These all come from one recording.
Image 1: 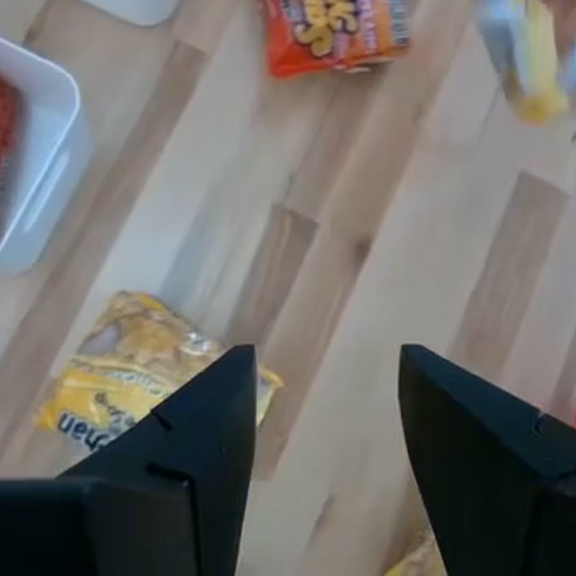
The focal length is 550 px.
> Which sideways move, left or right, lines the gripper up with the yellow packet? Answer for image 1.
left
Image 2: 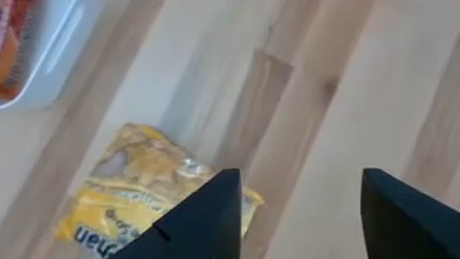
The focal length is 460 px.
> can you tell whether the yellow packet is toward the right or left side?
left
